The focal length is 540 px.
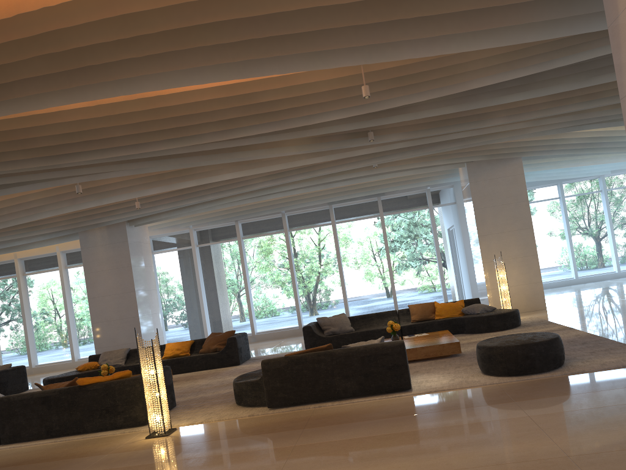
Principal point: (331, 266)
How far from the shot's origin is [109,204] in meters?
11.8

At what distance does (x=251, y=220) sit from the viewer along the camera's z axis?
15688 millimetres

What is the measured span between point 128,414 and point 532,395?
178 inches

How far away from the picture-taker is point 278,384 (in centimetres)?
619

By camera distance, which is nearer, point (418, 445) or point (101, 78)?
point (418, 445)

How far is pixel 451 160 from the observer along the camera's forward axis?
38.6ft

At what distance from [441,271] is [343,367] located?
368 inches

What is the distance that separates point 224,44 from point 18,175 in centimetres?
456

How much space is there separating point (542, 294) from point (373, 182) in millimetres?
4996

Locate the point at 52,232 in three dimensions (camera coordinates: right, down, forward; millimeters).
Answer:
(-6889, -824, 13361)

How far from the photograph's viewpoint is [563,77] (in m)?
7.54

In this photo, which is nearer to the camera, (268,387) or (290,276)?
(268,387)

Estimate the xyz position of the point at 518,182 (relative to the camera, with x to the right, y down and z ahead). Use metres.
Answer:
(4.26, -1.91, 12.41)

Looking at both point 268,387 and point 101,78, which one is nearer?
point 101,78

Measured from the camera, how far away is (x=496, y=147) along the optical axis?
38.7 feet

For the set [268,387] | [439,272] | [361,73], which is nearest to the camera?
[268,387]

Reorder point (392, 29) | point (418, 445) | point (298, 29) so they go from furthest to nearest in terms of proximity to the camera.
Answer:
point (392, 29) > point (298, 29) > point (418, 445)

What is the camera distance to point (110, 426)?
6.43 meters

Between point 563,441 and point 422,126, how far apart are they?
20.1ft

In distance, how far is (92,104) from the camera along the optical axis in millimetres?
6593

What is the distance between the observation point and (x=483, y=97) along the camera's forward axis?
771 cm

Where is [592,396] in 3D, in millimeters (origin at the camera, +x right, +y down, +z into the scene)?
(2314, 1154, 4819)

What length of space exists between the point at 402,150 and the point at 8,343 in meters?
13.6
